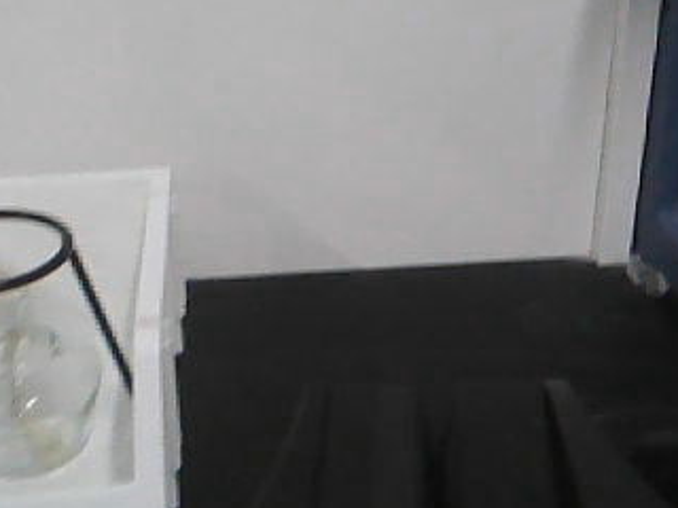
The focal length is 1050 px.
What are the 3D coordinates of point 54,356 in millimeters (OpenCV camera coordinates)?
(-143, 51, 552)

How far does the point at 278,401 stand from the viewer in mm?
618

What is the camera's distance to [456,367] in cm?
64.6

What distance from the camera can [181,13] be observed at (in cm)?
64.9

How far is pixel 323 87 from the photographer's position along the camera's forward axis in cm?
68.1

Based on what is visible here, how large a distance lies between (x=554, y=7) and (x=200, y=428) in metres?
0.34

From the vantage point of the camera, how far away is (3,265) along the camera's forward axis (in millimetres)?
563

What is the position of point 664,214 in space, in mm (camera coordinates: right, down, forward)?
(224, -26, 705)

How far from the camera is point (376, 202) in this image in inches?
28.55

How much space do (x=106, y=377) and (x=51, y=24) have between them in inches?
8.74

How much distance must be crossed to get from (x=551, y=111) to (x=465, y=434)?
2.047 ft

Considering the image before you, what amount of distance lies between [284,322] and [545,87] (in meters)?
0.23

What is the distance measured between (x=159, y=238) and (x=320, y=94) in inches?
6.99

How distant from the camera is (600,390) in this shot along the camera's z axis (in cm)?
61.9

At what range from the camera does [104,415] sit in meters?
0.58

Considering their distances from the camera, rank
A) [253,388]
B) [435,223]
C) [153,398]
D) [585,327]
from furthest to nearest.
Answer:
1. [435,223]
2. [585,327]
3. [253,388]
4. [153,398]

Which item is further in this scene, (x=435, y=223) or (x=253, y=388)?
(x=435, y=223)

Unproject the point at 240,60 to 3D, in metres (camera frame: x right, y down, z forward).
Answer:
(-0.063, -0.124, 0.667)

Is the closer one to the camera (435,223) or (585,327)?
(585,327)

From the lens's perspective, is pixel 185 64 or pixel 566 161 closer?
pixel 185 64

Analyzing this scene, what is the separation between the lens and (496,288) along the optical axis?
721mm

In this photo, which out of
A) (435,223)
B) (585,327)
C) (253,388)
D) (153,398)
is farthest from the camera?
(435,223)

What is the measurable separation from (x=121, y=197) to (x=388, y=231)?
19.6 centimetres
